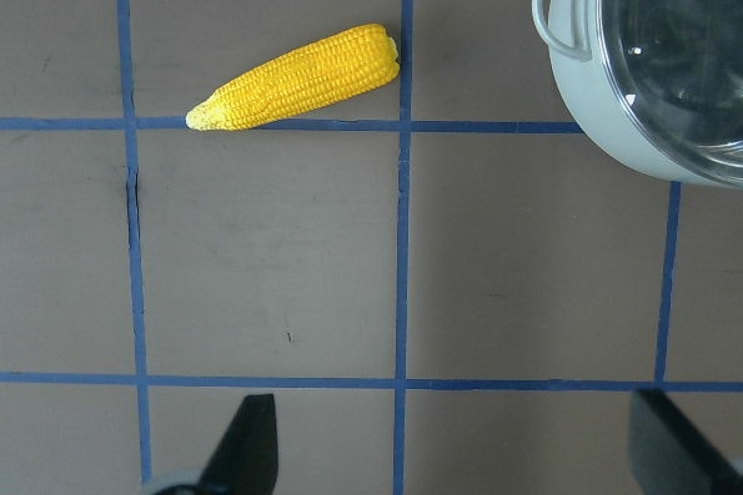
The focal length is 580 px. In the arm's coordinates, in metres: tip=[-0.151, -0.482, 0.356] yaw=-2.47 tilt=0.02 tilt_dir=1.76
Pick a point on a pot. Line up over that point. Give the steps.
Pot: at (681, 36)
Spot straight below the gripper: (421, 211)
Gap right in the image ≈ 0.195 m
Gap up in the image ≈ 0.141 m
Image right, in the arm's axes = (cos(yaw), sin(yaw)) = (cos(-2.47), sin(-2.47)) = (-0.783, -0.622)
Image up, in the arm's axes = (-sin(yaw), cos(yaw)) = (0.622, -0.783)
Move = gap right × image right + gap up × image up = 0.195 × (-0.783, -0.622) + 0.141 × (0.622, -0.783) = (-0.065, -0.232) m
Goal = tip + move = (-0.151, -0.482) + (-0.065, -0.232) = (-0.216, -0.714) m
Distance to move = √((-0.065)² + (-0.232)²) = 0.241 m
Lined up before moving (within 0.02 m)? 0.241 ≥ 0.02, so no
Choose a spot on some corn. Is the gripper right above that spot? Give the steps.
Corn: at (354, 61)
Spot straight below the gripper: (421, 211)
Gap right in the image ≈ -0.052 m
Gap up in the image ≈ 0.127 m
Image right, in the arm's axes = (cos(yaw), sin(yaw)) = (cos(-2.47), sin(-2.47)) = (-0.783, -0.622)
Image up, in the arm's axes = (-sin(yaw), cos(yaw)) = (0.622, -0.783)
Move = gap right × image right + gap up × image up = -0.052 × (-0.783, -0.622) + 0.127 × (0.622, -0.783) = (0.120, -0.067) m
Goal = tip + move = (-0.151, -0.482) + (0.120, -0.067) = (-0.031, -0.549) m
Distance to move = √(0.120² + (-0.067)²) = 0.137 m
Lined up (within 0.02 m)? 0.137 ≥ 0.02, so no
